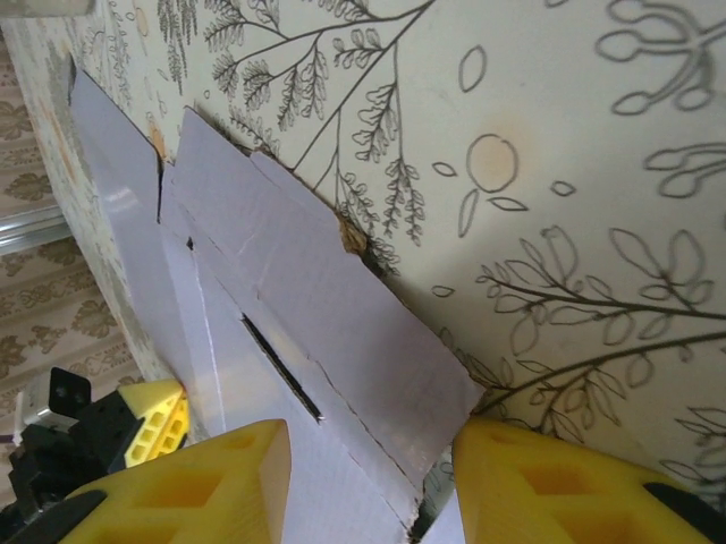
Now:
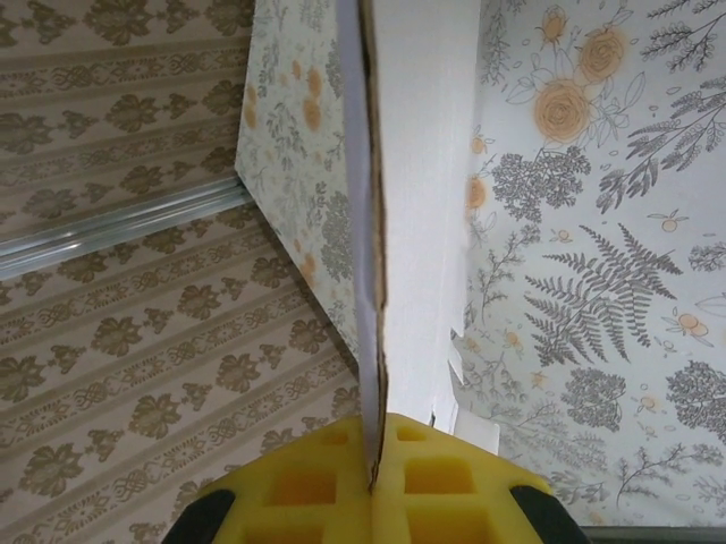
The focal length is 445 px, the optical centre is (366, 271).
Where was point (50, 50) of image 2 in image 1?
out of view
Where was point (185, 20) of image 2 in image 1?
out of view
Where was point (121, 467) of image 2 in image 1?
out of view
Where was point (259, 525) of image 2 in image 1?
on the gripper
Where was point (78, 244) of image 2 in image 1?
out of view
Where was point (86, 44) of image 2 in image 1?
out of view
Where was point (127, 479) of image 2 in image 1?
out of view
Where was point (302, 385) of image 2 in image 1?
hidden
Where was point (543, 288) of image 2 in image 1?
hidden
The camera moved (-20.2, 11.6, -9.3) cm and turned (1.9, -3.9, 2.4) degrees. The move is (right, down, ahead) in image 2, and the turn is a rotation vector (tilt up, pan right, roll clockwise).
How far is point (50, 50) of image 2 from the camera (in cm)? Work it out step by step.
In image 1: out of view, so can't triangulate
Depth ~ 48.3 cm
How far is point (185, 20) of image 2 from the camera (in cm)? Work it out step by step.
In image 1: out of view, so can't triangulate
Depth ~ 54.1 cm
